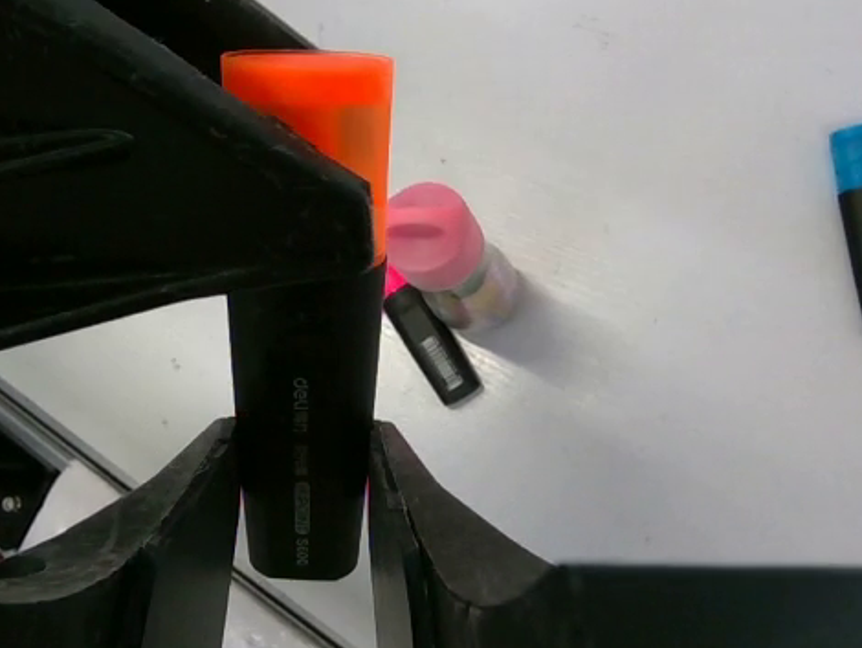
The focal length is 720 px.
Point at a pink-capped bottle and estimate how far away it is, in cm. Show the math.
Location: (468, 281)
Opposite edges: (413, 285), (483, 234)
Apparent span = √((483 - 413)² + (285 - 234)²) = 87 px
Real span ≈ 3.8 cm
Distance = focal length × real span / apparent span = 720 × 3.8 / 87 = 31.4 cm
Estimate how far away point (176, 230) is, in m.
0.10
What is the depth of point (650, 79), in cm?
40.3
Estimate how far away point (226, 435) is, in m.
0.13
